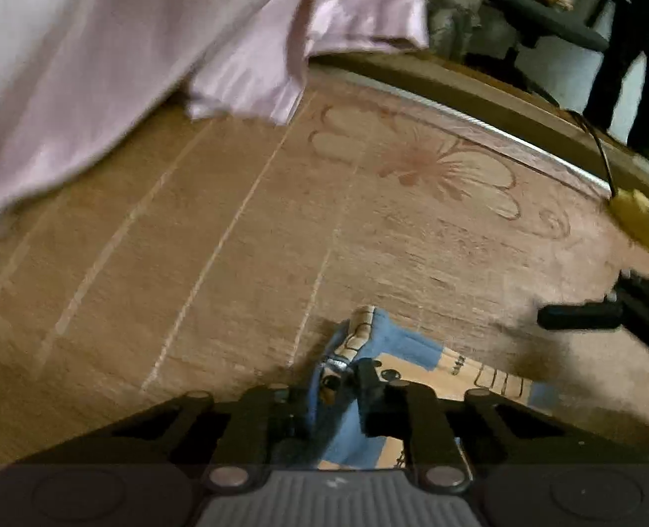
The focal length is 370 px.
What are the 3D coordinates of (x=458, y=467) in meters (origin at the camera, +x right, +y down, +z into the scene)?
(0.025, 0.038, 0.059)

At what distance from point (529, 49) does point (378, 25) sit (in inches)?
42.84

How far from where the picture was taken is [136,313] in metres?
0.197

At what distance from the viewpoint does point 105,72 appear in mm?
205

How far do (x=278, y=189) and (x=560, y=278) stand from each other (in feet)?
0.804

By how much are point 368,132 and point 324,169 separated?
79mm

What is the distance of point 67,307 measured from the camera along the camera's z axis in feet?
0.613

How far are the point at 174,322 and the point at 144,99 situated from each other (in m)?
0.165

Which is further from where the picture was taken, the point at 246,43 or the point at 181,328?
the point at 246,43

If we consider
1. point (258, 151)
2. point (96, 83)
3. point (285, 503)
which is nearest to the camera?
point (285, 503)

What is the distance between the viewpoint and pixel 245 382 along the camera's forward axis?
0.625 ft

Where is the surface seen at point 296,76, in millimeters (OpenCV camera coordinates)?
(-28, -182, 332)

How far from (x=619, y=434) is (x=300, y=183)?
1.046 ft

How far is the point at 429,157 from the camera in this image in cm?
33.7

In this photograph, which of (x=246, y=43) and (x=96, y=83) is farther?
(x=246, y=43)

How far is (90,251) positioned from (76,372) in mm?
81

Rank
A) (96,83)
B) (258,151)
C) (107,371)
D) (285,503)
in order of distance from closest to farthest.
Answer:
(285,503) < (107,371) < (96,83) < (258,151)

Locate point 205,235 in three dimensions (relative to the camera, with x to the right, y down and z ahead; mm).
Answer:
(-78, -19, 236)

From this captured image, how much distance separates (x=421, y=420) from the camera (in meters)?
0.080

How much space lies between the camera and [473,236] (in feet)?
0.936

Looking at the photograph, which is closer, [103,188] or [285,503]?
[285,503]

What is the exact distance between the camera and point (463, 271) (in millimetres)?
262

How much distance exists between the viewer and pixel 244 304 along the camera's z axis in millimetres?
216
